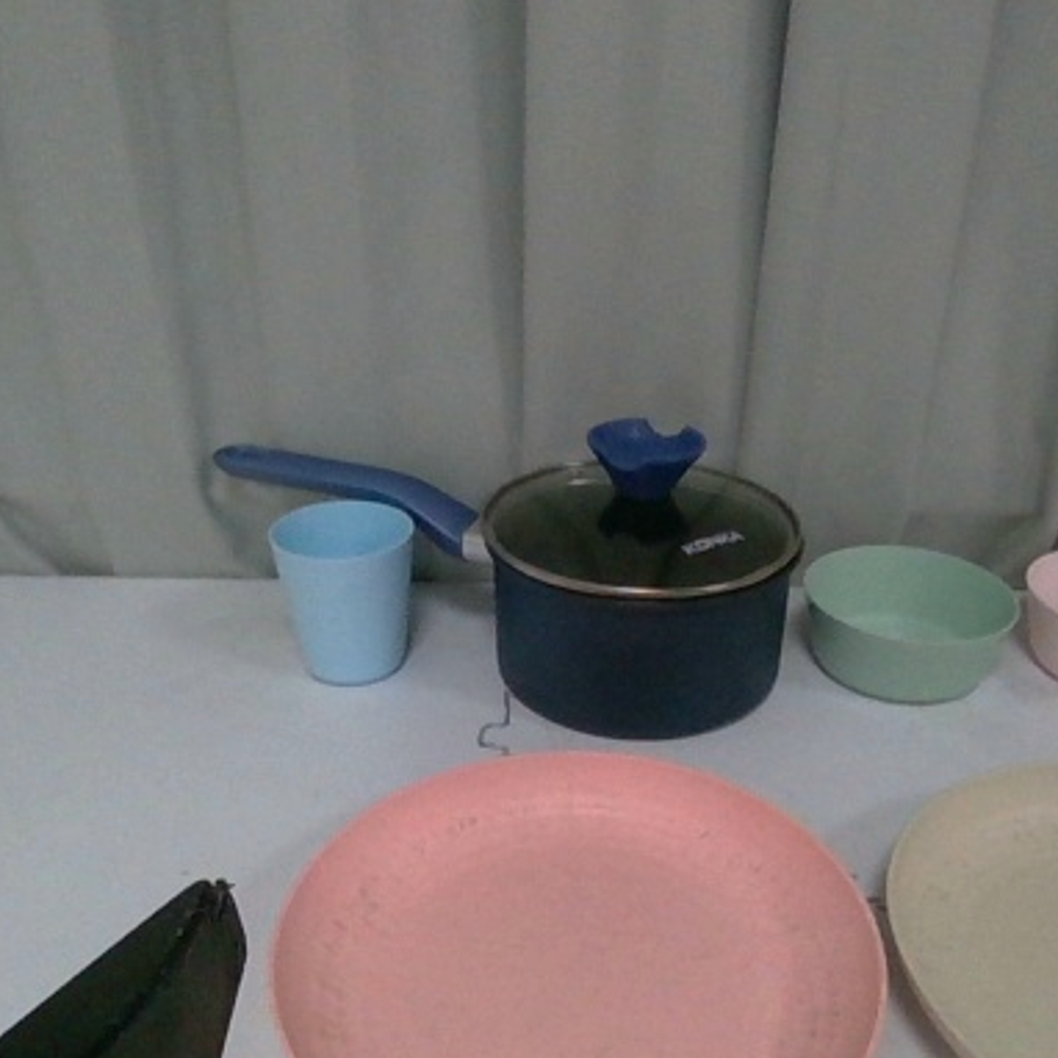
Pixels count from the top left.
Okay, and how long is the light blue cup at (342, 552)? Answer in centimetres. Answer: Roughly 10.2 cm.
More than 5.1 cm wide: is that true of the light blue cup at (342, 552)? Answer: yes
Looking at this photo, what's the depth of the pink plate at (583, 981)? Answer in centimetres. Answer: Around 43.1 cm.
